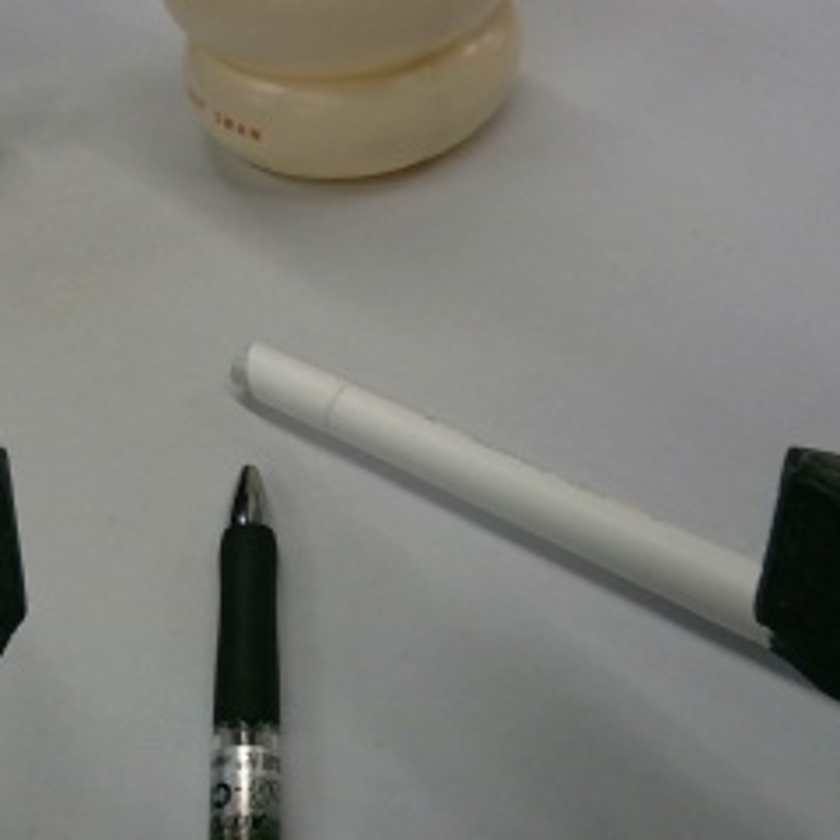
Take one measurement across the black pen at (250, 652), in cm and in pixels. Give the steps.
Real span ≈ 1.1 cm
Opposite edges: (218, 652), (278, 652)
Span in the image = 278 − 218 = 60 px
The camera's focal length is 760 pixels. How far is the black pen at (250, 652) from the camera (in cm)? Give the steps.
Distance from the camera = focal length × real span ÷ span in the image = 760 × 1.1 ÷ 60 = 13.9 cm
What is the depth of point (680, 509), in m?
0.151
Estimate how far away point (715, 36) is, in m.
0.246
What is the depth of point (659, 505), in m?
0.152
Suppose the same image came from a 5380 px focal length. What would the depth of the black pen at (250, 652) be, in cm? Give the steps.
Distance from the camera = focal length × real span ÷ span in the image = 5380 × 1.1 ÷ 60 = 98.6 cm
